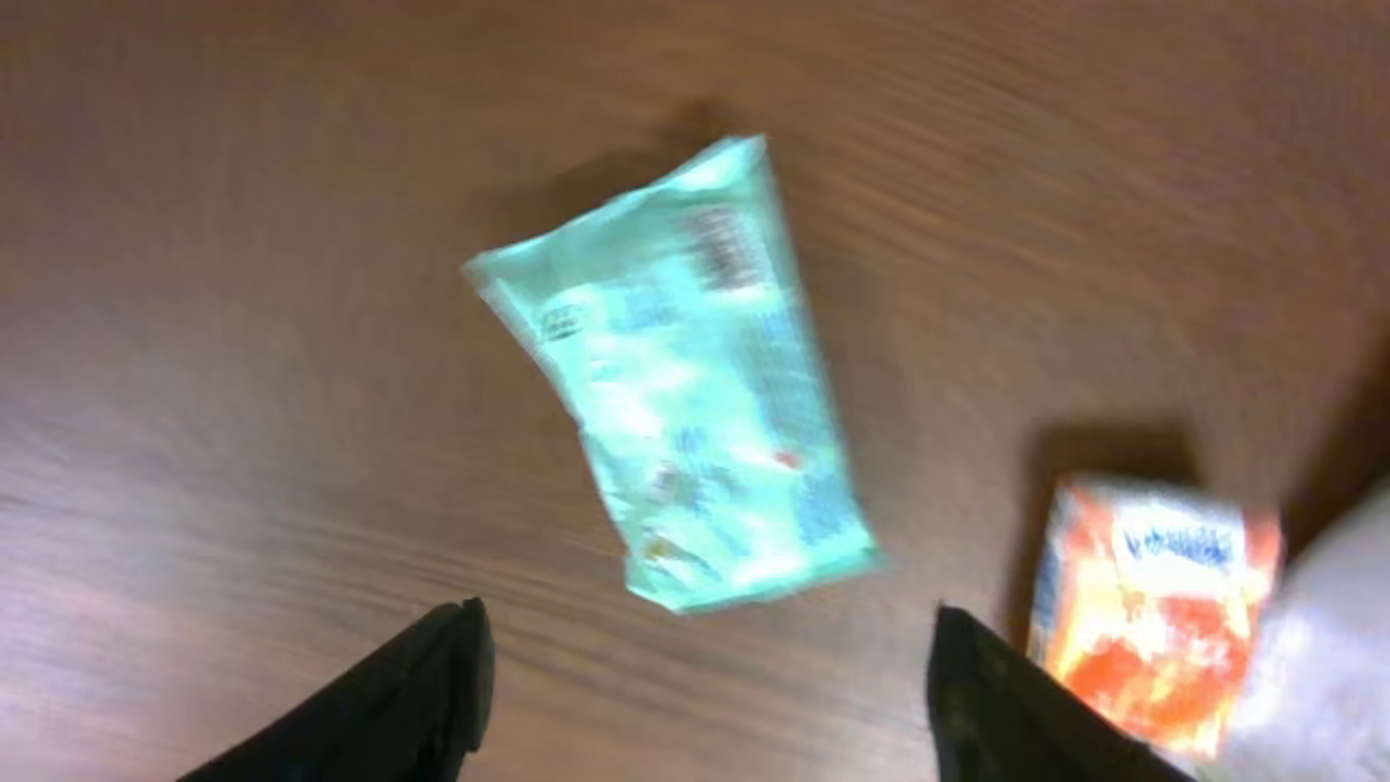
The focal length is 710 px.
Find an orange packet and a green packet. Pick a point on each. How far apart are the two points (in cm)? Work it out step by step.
Orange packet: pixel (1160, 557), depth ≈ 19.9 cm
Green packet: pixel (648, 303), depth ≈ 18.4 cm
Offset in the image plane ≈ 16.1 cm
Depth offset = 19.9 − 18.4 = 1.5 cm
Distance = √(offset in the image plane² + depth offset²) = √(16.1² + 1.5²) = 16.2 cm
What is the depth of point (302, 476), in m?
0.229
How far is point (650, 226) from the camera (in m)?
0.185
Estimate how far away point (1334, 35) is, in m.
0.198
